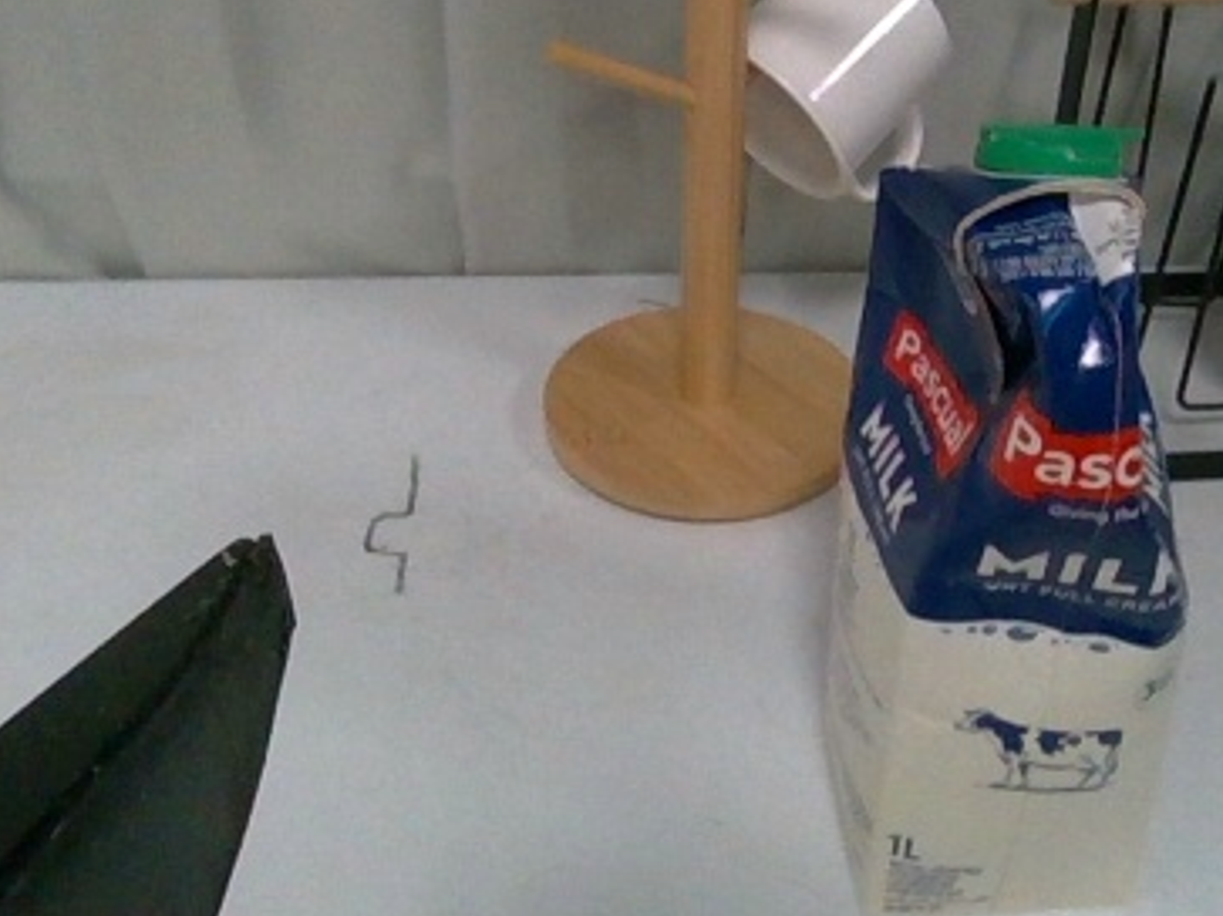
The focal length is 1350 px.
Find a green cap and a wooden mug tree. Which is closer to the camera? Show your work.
Green cap: at (1015, 149), depth ~ 28.5 cm
Wooden mug tree: at (702, 409), depth ~ 50.9 cm
Comparison: 28.5 < 50.9
Closer: green cap
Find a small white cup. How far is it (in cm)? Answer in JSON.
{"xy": [850, 45], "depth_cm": 45.6}
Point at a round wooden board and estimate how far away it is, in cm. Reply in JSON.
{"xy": [753, 452], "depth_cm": 48.8}
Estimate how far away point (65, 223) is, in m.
0.590
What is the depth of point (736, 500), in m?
0.468
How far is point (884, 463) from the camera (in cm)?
31.6
